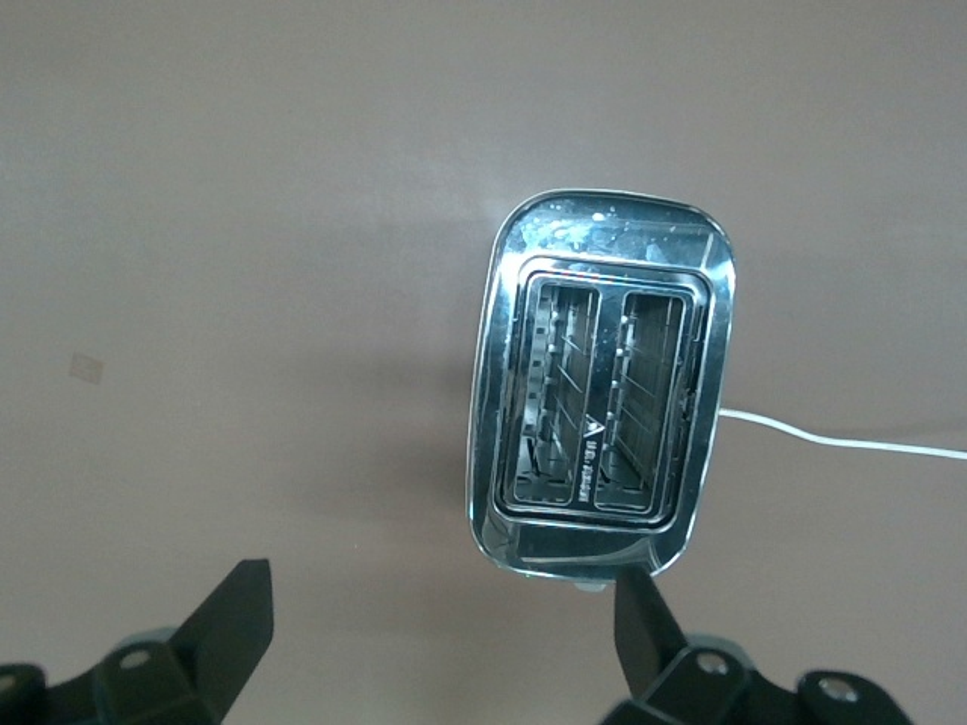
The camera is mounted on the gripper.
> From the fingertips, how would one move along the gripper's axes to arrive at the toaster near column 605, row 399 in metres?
right 0.086, up 0.015, forward 0.204
